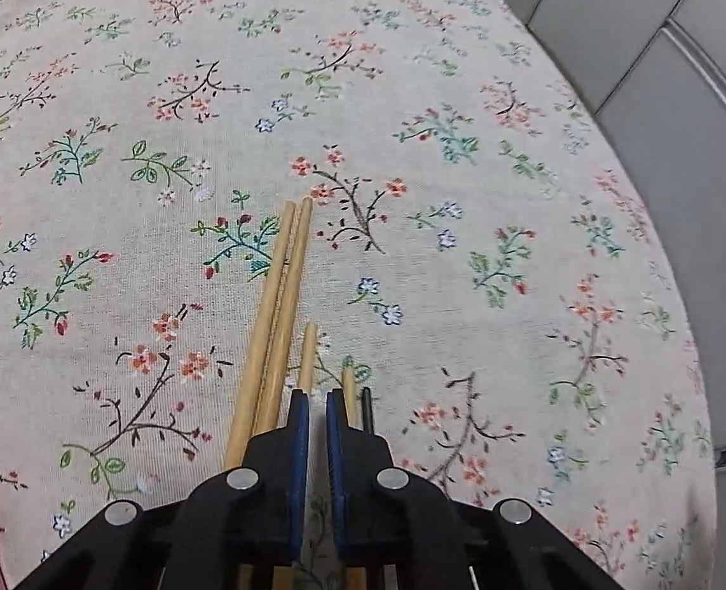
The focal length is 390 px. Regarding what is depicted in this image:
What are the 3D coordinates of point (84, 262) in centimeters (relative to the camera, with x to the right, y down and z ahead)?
(-11.2, -1.4, 12.9)

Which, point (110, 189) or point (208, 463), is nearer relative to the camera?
point (208, 463)

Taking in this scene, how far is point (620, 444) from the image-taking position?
15.1 centimetres

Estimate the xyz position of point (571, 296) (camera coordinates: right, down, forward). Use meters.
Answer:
(0.106, 0.000, 0.177)

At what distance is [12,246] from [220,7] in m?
0.21

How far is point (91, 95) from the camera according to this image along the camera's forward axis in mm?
160

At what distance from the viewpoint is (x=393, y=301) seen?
0.507 ft

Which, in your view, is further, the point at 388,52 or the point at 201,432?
the point at 388,52

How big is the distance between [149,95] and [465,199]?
0.571ft

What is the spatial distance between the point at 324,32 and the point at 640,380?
11.04 inches

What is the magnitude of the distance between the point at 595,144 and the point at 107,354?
0.32 meters

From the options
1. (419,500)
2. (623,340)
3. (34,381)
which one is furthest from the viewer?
(623,340)

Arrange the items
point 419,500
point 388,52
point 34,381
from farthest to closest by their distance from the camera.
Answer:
point 388,52 → point 34,381 → point 419,500

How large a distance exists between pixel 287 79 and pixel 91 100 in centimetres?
11.3

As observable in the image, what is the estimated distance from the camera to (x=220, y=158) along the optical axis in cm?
16.2

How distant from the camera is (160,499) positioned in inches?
4.19

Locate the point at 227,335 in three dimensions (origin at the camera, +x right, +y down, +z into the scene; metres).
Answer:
(-0.049, 0.014, 0.134)

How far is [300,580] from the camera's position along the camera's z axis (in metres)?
0.11

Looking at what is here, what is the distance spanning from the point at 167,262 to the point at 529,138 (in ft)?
0.71

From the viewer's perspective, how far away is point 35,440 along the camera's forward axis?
10.0cm

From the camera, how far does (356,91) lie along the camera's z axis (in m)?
0.20

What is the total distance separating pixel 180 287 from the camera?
0.14m

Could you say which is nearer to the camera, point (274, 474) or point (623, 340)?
point (274, 474)
